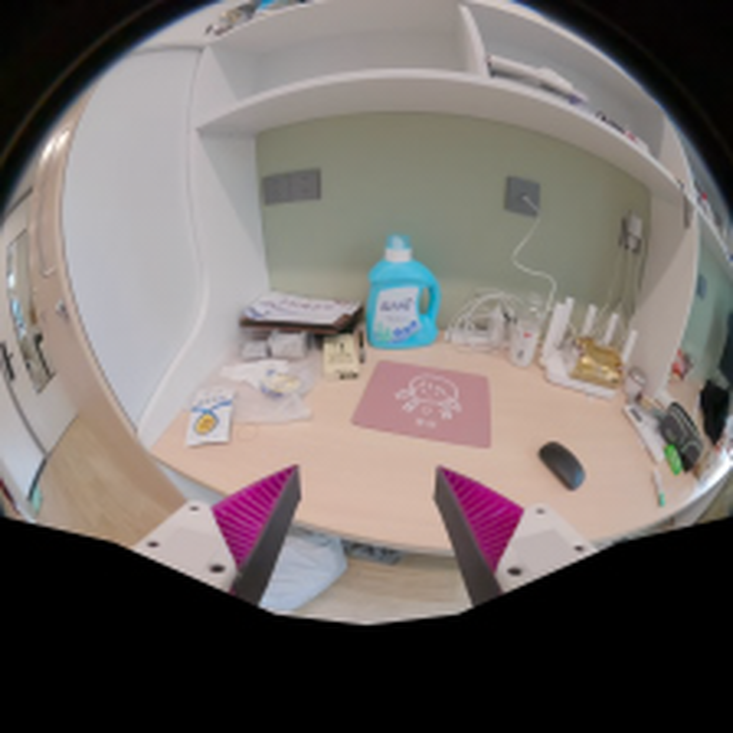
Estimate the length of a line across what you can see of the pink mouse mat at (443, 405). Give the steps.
Real span: about 25.4 cm
Edge pixels: (364, 393), (487, 412)
Apparent span = sqrt((487 - 364)^2 + (412 - 393)^2) = 124 px
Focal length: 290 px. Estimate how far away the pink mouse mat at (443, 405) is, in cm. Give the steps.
Depth = focal length * real span / apparent span = 290 * 25.4 / 124 = 59.4 cm
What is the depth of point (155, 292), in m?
0.438
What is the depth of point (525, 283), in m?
0.655
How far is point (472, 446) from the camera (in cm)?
46.8
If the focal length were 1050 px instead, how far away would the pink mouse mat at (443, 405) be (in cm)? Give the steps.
Depth = focal length * real span / apparent span = 1050 * 25.4 / 124 = 215.1 cm
